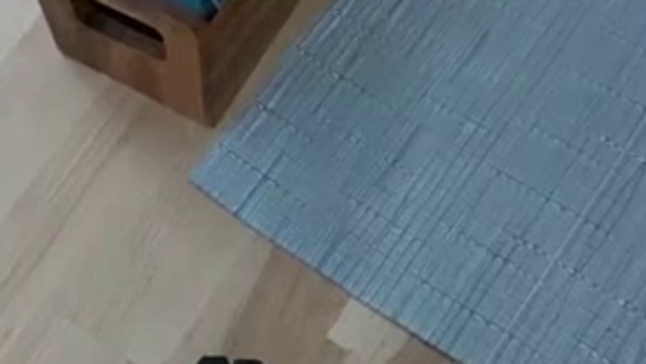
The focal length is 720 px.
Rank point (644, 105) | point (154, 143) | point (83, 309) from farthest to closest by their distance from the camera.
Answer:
point (644, 105) → point (154, 143) → point (83, 309)

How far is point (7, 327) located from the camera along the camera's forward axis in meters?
0.26

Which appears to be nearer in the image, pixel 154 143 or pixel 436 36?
pixel 154 143

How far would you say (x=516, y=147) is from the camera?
12.63 inches

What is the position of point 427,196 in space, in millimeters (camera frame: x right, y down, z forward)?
(40, 7, 306)

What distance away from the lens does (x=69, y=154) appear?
292 mm

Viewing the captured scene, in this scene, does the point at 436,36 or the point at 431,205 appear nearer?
the point at 431,205

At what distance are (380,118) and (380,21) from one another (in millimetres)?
49

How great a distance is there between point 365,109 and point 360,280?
7.5cm

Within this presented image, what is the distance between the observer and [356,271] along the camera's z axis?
0.946 ft

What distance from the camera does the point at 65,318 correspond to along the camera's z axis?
263 mm

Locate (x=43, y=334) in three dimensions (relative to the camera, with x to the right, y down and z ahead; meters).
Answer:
(-0.107, 0.058, 0.260)

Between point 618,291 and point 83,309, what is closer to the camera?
point 83,309

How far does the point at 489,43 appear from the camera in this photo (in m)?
0.34

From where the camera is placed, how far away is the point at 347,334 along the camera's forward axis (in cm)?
27.8

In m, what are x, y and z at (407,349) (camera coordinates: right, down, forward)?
(0.031, 0.064, 0.279)

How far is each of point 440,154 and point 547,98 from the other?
0.05 meters

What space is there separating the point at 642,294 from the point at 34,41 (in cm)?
27.1

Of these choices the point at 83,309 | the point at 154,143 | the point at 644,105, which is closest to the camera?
the point at 83,309

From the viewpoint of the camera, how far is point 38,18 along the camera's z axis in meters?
0.32

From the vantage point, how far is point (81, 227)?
0.28m

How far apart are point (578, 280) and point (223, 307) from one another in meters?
0.14

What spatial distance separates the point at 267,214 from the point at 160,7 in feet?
0.30
